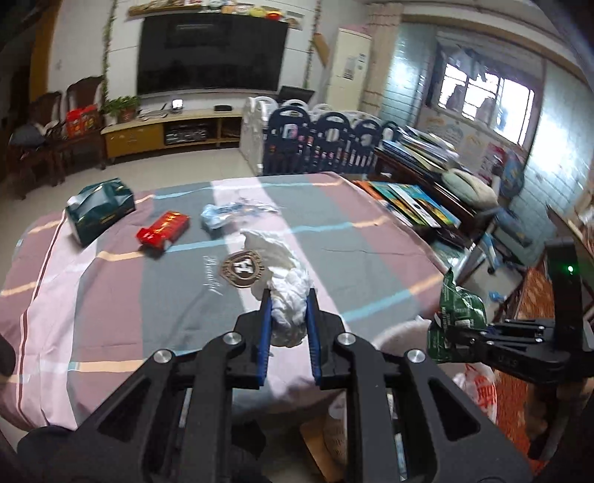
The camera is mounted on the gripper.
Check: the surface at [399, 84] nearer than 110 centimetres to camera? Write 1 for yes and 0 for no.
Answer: 0
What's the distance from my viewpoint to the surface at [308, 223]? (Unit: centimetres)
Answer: Maybe 49.0 centimetres.
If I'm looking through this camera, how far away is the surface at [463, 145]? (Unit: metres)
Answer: About 2.516 metres.
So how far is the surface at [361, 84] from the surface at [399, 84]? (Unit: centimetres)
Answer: 58.2 centimetres
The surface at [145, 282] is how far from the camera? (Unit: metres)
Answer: Its depth is about 0.301 metres.
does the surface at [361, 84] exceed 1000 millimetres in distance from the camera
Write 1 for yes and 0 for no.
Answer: 1
